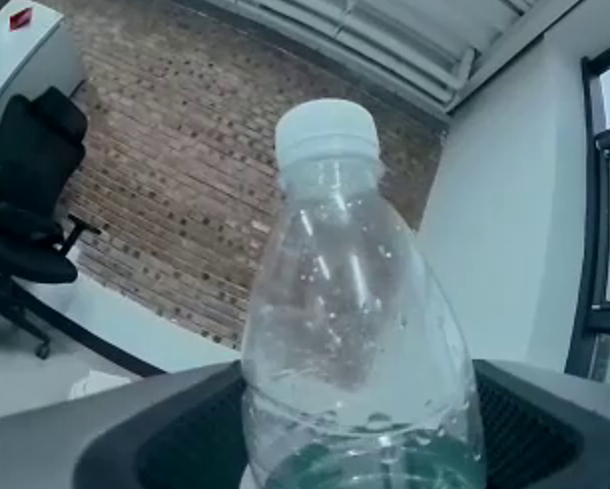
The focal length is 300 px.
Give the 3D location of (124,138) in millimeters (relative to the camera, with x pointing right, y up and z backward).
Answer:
(-1193, 658, -1790)

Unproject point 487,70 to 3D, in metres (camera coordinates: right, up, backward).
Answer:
(1.296, 1.266, -1.712)

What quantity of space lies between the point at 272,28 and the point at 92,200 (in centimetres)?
180.1

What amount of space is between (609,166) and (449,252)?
92.8 cm

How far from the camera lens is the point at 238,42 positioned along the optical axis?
200.5 centimetres

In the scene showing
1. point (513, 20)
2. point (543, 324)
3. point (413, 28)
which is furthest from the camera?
point (413, 28)

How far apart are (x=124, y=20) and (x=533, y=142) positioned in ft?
9.614

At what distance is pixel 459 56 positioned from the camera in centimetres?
189.6

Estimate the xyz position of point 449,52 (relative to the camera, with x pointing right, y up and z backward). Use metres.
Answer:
(1.103, 1.520, -1.911)

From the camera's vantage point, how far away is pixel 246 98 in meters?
1.960

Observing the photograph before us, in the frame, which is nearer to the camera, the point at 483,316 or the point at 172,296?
the point at 483,316

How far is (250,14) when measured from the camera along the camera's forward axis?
6.597ft

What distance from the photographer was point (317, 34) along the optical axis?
1945mm

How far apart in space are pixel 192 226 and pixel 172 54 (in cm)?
129.1

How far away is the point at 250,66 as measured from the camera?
1.994 meters

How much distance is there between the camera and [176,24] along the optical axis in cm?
193.9

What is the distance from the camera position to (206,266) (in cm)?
178.9

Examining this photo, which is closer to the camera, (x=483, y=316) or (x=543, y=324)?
(x=543, y=324)

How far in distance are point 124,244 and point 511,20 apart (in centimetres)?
291.0

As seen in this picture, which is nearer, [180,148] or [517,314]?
[517,314]

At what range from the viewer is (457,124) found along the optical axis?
2092mm

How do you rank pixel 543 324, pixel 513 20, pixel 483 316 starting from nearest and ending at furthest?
pixel 543 324 → pixel 483 316 → pixel 513 20

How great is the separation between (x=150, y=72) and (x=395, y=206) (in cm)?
199.7
